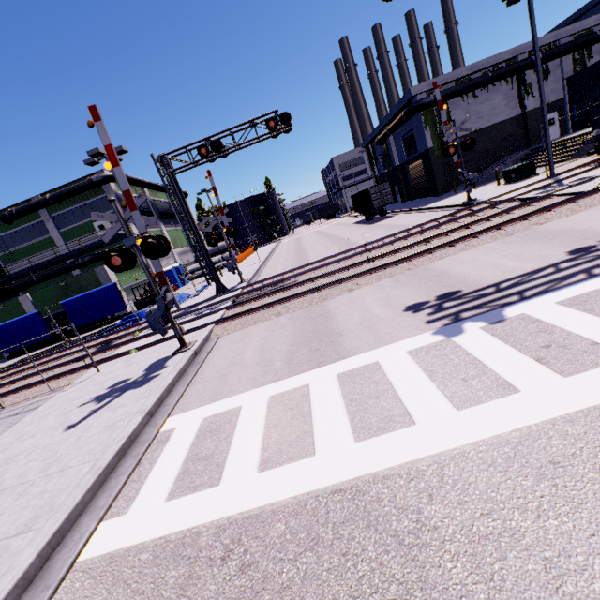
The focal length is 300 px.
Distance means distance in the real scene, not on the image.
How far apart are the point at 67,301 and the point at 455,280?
23030mm

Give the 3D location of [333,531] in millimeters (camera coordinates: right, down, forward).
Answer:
(335, 2326, 3020)

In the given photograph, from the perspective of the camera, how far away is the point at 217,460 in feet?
15.2

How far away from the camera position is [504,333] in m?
5.17

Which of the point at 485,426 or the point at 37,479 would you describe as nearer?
the point at 485,426

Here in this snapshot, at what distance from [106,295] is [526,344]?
2242 centimetres

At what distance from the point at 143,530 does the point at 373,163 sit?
5376cm

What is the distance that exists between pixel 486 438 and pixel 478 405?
0.56 meters

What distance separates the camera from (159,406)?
7.02 m

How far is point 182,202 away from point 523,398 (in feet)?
62.1

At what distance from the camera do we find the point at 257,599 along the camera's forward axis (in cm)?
268

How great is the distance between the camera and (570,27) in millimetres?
27781

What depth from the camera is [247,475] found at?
413cm

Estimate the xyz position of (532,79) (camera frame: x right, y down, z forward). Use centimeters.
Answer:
(2284, -2164, 2941)

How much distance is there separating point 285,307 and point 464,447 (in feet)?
27.6

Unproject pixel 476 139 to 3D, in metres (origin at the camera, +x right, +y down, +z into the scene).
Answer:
(18.21, -16.57, 30.92)

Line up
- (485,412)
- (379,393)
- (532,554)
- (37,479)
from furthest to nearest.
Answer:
(37,479) > (379,393) > (485,412) > (532,554)

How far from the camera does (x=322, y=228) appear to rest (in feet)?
186

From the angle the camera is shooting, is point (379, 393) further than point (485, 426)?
Yes

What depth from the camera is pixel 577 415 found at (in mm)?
3277

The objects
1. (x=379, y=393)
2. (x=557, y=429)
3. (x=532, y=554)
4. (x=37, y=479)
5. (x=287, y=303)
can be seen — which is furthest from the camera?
(x=287, y=303)

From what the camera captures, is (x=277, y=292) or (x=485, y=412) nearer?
(x=485, y=412)

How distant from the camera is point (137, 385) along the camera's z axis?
27.5 feet
